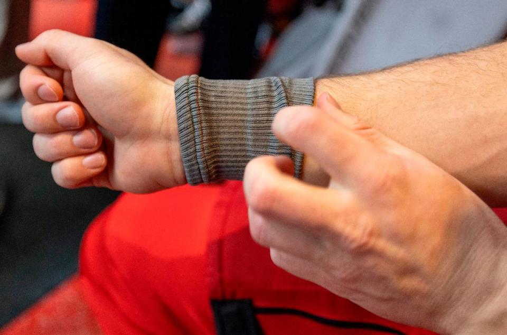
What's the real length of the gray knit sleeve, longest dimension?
Looks like 8.6 centimetres.
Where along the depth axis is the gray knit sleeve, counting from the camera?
Approximately 34.1 centimetres.
